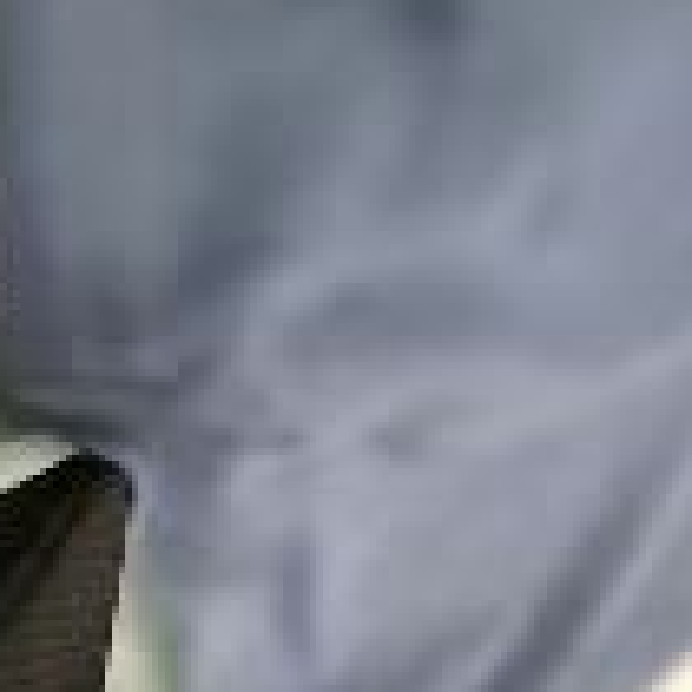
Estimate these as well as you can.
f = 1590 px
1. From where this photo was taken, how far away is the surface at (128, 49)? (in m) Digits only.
0.144
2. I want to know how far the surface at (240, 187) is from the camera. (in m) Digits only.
0.164
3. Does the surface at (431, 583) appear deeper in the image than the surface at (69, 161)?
Yes.
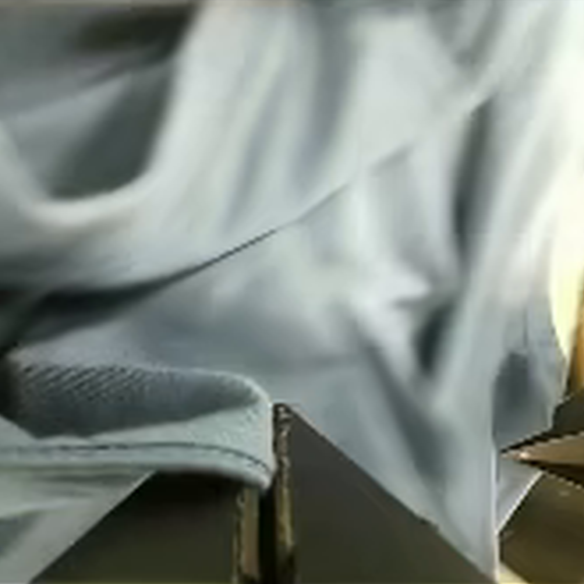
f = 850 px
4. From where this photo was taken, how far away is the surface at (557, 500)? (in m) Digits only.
0.634
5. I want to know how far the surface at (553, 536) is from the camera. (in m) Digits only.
0.619
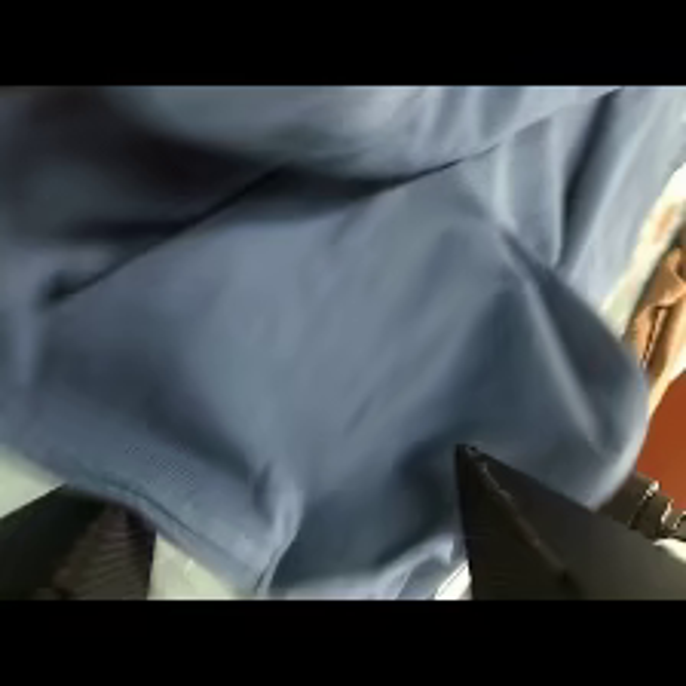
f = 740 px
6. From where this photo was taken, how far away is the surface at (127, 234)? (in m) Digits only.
0.176
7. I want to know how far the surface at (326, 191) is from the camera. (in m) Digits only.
0.227
